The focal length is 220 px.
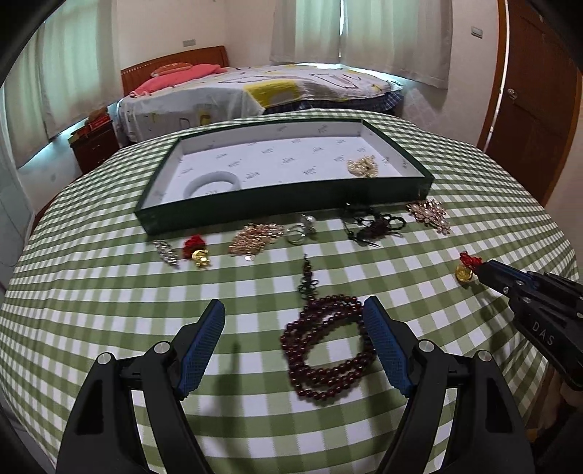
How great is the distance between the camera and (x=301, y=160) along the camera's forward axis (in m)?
0.30

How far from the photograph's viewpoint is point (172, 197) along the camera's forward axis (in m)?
0.25

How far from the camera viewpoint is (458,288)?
0.522 ft

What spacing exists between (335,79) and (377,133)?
3.019ft

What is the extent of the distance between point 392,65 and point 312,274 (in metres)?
1.78

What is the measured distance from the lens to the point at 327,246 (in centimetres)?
19.4

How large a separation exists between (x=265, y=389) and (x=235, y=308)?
0.203ft

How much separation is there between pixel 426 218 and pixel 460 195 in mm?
122

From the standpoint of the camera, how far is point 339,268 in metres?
0.18

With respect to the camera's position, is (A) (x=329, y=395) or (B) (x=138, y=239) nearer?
(A) (x=329, y=395)

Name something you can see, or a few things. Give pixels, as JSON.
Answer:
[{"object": "dark red bead bracelet", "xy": [326, 346]}]

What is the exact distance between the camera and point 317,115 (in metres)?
0.53

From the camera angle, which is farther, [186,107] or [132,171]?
[186,107]

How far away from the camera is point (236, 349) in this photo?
0.13m

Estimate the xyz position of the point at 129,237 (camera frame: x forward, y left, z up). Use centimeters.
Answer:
(20.3, 18.8, 0.7)

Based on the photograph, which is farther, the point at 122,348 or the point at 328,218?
the point at 328,218

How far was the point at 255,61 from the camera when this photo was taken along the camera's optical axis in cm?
187.7

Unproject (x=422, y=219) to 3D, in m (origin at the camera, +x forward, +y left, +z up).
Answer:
(0.215, -0.139, 0.027)
